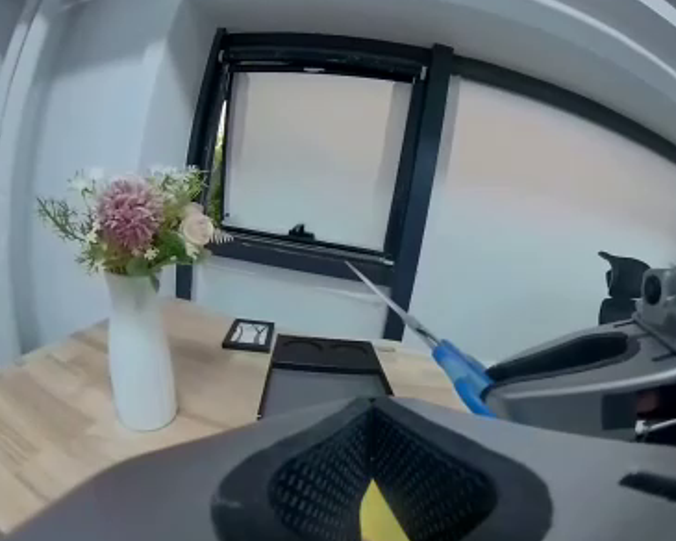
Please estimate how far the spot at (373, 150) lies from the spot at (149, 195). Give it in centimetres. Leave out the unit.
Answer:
100.1
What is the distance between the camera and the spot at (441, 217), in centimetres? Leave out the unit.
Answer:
102.6
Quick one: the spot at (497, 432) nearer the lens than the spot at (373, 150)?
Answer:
yes
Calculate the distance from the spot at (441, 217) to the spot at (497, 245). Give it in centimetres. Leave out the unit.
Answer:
25.6
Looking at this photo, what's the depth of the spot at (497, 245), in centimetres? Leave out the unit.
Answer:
100.8
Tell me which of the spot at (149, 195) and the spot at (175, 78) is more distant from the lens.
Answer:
spot at (175, 78)
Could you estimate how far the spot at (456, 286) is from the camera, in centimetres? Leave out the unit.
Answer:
104.9
